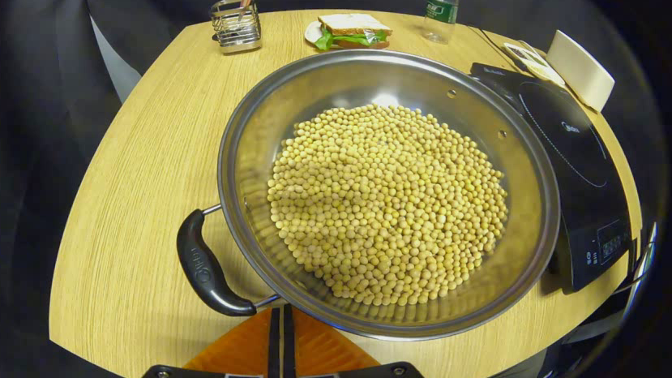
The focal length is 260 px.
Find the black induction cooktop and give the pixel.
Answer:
(573, 159)

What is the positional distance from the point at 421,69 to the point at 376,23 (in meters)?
0.24

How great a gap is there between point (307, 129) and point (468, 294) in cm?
21.0

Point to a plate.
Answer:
(312,32)

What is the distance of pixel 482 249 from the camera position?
0.19 metres

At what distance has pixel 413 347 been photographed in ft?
0.53

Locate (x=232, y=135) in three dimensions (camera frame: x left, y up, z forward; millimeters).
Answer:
(69, 42, 162)

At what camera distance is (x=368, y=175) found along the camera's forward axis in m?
0.23

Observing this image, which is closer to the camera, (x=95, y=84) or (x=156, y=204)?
(x=156, y=204)

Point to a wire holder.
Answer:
(236, 25)

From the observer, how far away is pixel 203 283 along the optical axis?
0.12 m

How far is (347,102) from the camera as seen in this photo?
0.26 m

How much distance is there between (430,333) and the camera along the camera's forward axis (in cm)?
10.8

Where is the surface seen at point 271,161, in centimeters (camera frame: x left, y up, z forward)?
(5.4, 2.7, 21.5)

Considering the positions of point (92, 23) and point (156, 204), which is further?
point (92, 23)

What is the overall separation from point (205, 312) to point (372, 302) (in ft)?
0.41

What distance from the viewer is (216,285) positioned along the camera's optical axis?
125 millimetres

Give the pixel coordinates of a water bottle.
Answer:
(442, 5)

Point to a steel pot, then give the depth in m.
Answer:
(241,159), 0.168 m

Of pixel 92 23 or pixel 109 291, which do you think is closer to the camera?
pixel 109 291

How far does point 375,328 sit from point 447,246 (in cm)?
10.9

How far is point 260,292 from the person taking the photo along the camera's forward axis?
0.18 meters
